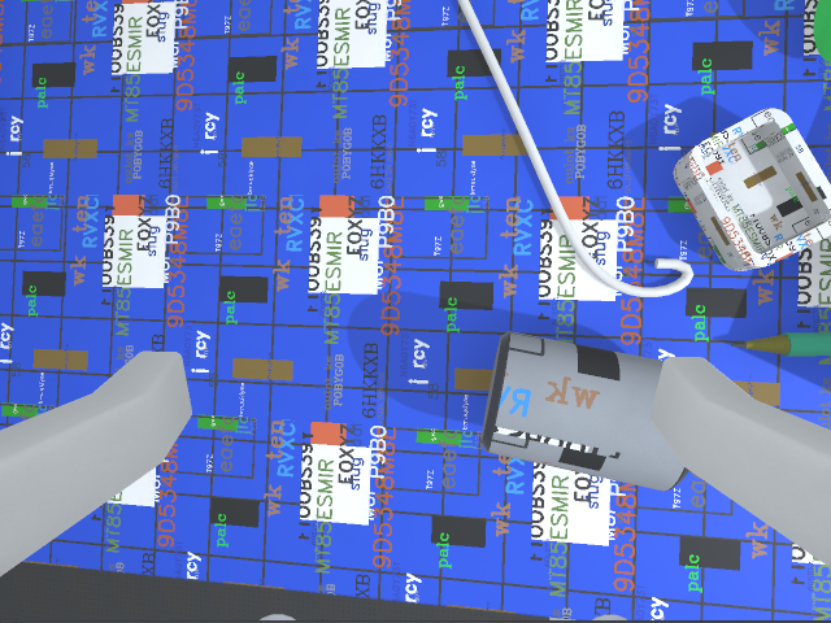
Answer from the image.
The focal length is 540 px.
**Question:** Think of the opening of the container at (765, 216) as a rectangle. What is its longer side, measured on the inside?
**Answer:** around 6.9 cm

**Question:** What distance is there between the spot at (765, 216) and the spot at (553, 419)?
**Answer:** around 19.4 cm

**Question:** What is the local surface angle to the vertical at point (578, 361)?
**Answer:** around 40°

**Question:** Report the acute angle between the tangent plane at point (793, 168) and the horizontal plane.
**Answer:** around 90°

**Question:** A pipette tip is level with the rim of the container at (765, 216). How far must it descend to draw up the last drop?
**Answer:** around 2.0 cm

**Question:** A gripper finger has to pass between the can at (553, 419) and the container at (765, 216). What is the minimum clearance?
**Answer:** around 7.3 cm

